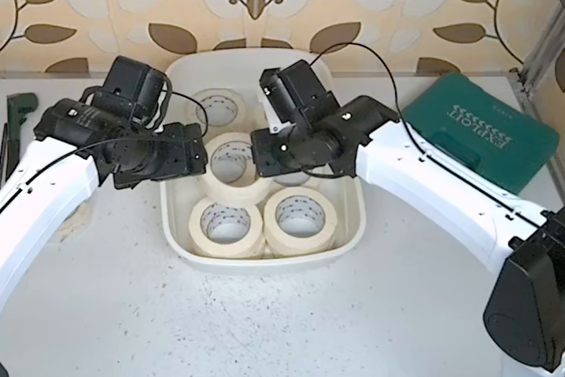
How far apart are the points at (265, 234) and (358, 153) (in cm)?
36.2
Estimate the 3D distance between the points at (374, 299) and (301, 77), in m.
0.439
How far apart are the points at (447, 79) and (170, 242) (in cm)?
66.4
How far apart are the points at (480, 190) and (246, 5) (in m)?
0.697
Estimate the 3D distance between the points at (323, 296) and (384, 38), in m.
0.561
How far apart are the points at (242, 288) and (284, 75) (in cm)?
40.8
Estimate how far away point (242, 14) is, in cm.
115.0
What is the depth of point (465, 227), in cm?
53.7
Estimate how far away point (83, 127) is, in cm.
55.6
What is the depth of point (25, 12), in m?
1.144
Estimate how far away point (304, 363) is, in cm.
86.1
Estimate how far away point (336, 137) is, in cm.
62.2
